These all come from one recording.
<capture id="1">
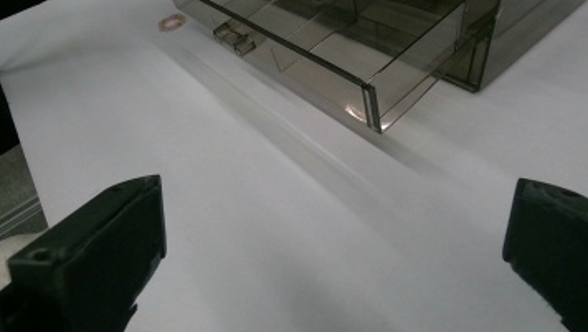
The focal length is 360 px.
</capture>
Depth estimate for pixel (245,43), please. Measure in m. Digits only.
0.215
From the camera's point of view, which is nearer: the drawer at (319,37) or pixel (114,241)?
pixel (114,241)
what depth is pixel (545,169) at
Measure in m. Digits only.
0.171
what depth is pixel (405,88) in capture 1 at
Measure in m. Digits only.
0.172
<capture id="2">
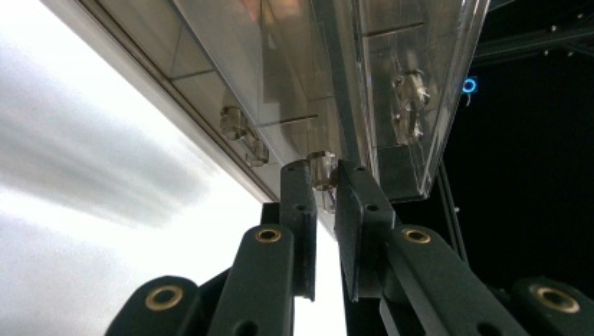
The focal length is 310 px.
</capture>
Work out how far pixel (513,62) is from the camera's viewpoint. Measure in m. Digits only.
1.290
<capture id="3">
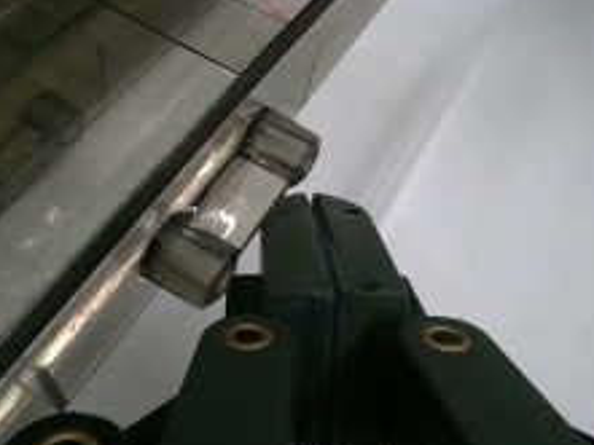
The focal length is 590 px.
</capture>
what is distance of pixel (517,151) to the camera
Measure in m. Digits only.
0.185
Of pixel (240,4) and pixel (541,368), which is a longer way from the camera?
pixel (240,4)
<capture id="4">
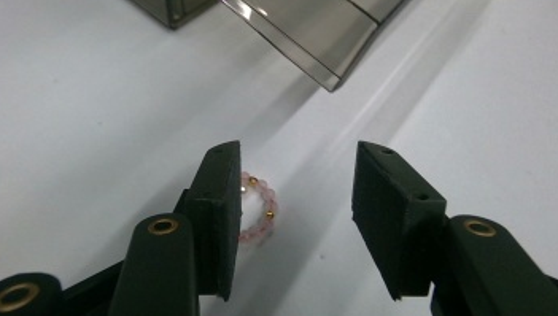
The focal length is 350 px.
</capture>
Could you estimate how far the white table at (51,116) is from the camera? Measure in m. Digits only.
0.134
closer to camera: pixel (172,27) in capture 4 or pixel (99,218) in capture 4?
pixel (99,218) in capture 4
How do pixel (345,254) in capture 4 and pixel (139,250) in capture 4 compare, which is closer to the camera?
pixel (139,250) in capture 4
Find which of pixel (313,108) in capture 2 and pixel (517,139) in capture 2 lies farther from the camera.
pixel (517,139) in capture 2
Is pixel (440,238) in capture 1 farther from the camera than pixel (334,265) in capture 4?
yep
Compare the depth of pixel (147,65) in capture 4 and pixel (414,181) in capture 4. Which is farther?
pixel (147,65) in capture 4
